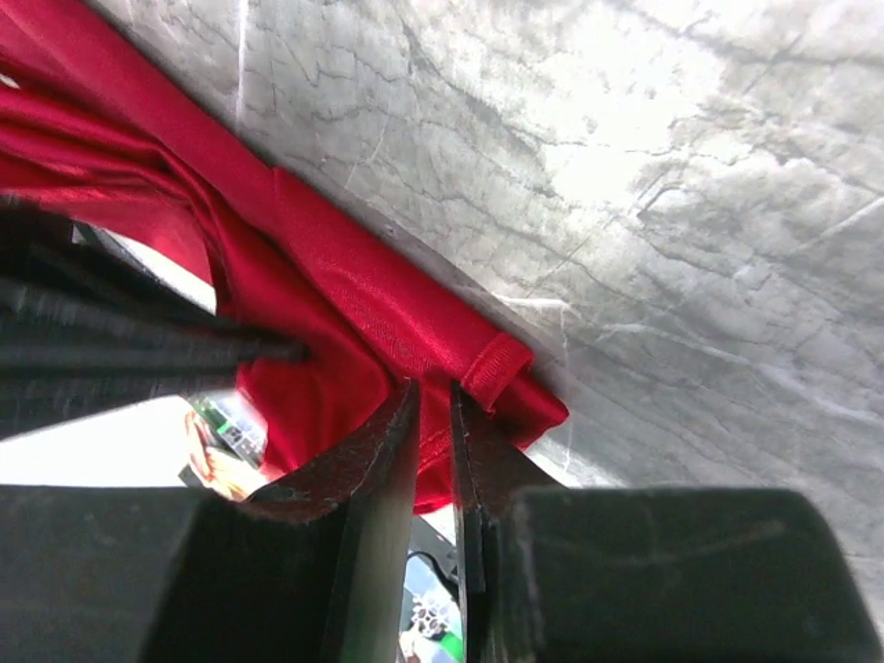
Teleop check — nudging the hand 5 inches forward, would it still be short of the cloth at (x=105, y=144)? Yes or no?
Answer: no
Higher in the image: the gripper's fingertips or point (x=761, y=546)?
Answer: the gripper's fingertips
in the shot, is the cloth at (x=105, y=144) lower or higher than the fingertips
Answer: higher
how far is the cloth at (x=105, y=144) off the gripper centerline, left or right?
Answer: 10.5 centimetres to the left
